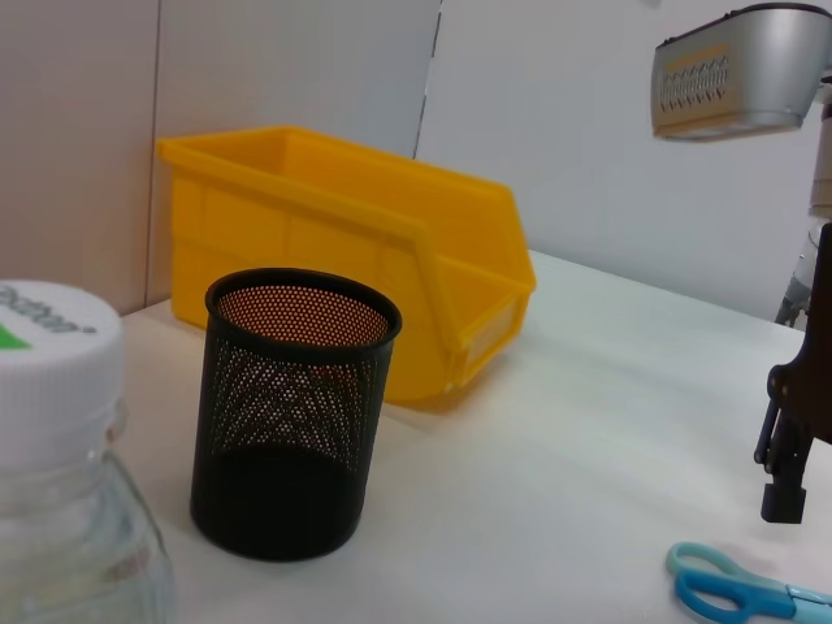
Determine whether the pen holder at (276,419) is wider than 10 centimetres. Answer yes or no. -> no
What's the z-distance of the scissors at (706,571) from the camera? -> 37.9 centimetres
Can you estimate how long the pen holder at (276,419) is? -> 12.8 centimetres
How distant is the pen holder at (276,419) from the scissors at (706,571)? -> 21.9 centimetres
